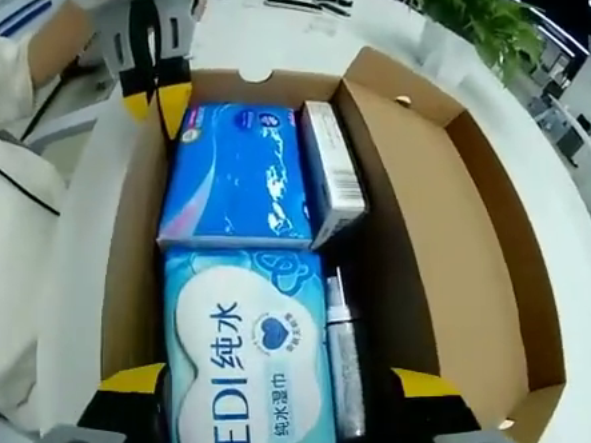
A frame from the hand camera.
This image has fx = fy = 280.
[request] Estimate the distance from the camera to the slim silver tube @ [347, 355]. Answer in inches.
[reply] 6.4 inches
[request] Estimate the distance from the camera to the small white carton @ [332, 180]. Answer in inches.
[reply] 7.5 inches
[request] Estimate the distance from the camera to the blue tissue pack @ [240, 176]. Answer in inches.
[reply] 7.3 inches
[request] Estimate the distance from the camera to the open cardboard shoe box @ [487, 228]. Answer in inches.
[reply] 8.6 inches
